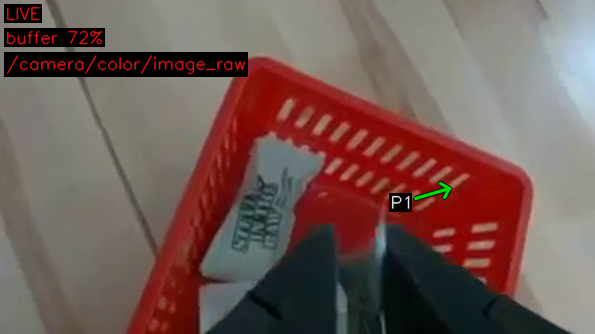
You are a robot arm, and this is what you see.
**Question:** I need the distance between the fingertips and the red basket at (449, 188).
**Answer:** approx. 113 millimetres

